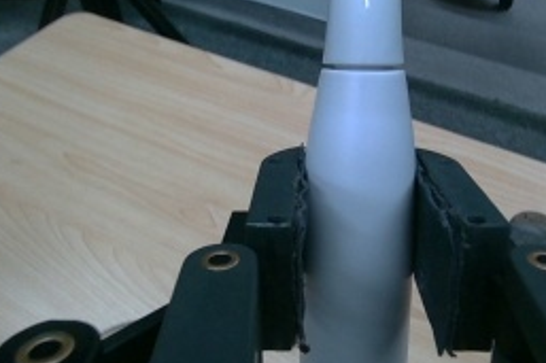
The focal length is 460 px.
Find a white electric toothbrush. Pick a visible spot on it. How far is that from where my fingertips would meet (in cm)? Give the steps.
Where the fingertips would meet: at (352, 183), depth ≈ 11.2 cm
White electric toothbrush: at (362, 160), depth ≈ 8.7 cm
Forward = object depth − fingertip depth = 8.7 − 11.2 = -2.5 cm
Right of the fingertips ≈ 0.0 cm
Down from the fingertips ≈ -0.6 cm
Distance = √(forward² + right² + down²) = √((-2.5)² + 0.0² + (-0.6)²) = 2.6 cm
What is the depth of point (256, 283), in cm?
6.5
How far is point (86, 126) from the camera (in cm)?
41.8
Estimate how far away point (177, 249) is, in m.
0.340
